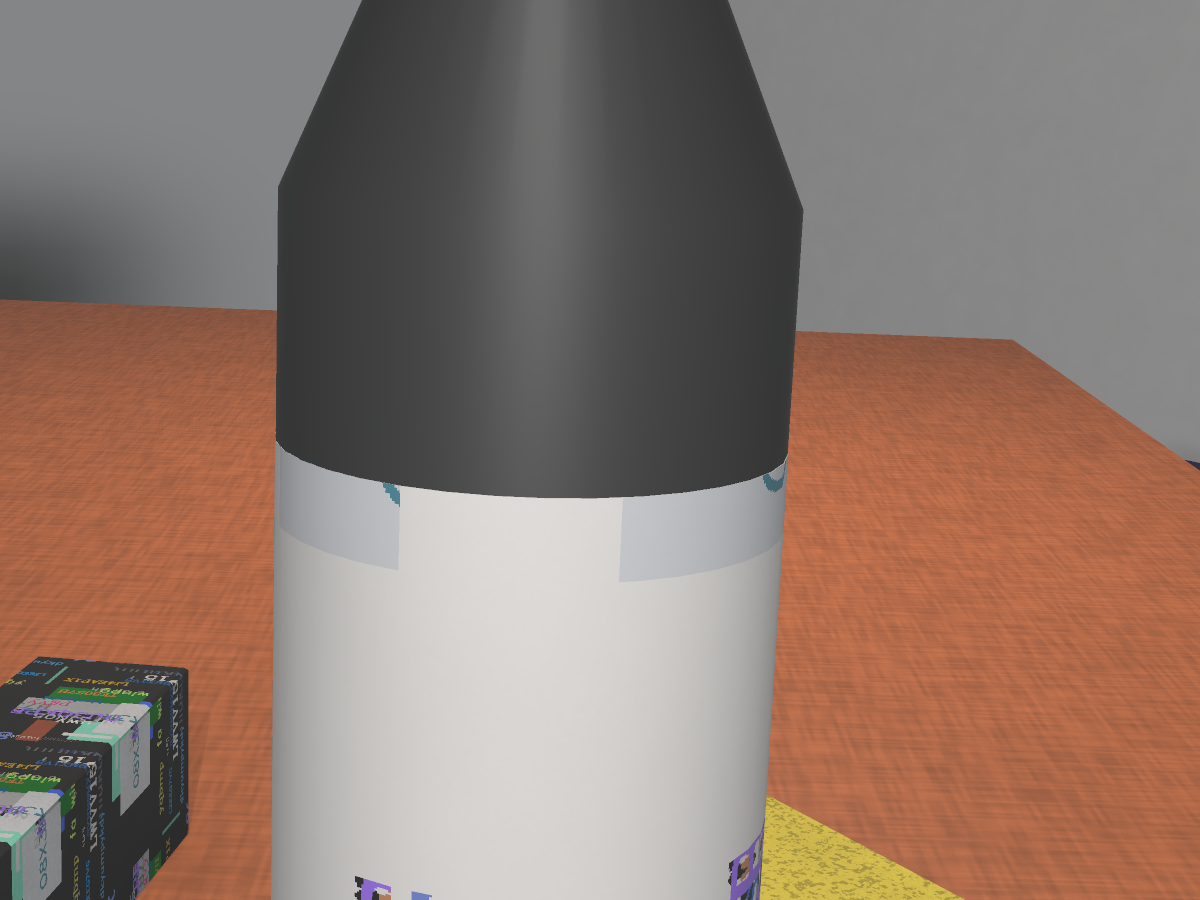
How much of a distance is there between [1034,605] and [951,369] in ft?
1.809

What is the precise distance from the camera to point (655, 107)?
10.25 inches

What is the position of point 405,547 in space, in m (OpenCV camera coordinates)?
(-0.026, 0.013, 0.265)

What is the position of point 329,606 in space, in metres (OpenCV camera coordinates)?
(-0.037, 0.022, 0.275)

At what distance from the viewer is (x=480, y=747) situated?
268mm

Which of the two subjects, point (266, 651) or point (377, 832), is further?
point (266, 651)

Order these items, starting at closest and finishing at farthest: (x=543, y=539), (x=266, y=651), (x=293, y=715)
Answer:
(x=543, y=539)
(x=293, y=715)
(x=266, y=651)

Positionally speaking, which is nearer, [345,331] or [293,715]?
[345,331]

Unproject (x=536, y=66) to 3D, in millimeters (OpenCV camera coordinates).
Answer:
(-8, -49, 257)

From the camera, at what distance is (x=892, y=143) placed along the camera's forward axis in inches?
177.16

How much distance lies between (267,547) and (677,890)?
53.8 cm

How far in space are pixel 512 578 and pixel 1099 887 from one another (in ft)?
0.985

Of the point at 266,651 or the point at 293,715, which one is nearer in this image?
the point at 293,715

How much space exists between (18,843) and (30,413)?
66.6cm

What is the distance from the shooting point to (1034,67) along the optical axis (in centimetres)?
420.2

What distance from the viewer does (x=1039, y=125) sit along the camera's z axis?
4209 mm

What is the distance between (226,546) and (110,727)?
337 millimetres

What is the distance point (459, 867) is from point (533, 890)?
11 millimetres

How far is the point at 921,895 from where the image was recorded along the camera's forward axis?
418 mm

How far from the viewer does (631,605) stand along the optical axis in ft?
0.876

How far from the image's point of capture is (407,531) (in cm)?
26.5

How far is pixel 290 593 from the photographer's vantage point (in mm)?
284

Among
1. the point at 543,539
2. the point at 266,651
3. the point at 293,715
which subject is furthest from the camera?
the point at 266,651
